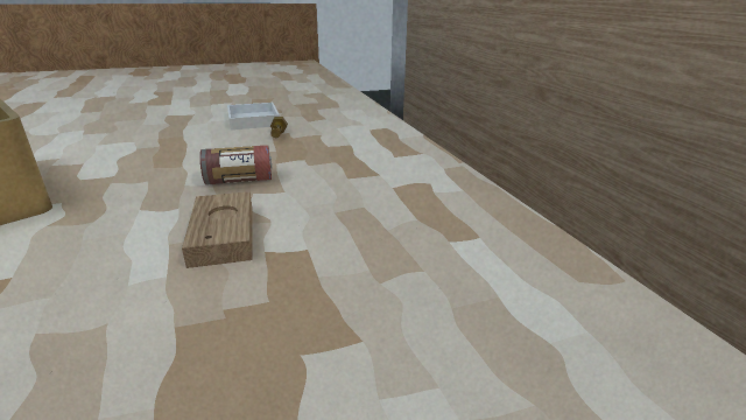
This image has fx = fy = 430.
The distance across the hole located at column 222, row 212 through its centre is 0.8 inches.
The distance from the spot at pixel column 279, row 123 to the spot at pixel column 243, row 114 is 4.3 inches.
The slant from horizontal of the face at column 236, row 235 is 1 deg.
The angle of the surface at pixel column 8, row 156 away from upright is 0 deg.
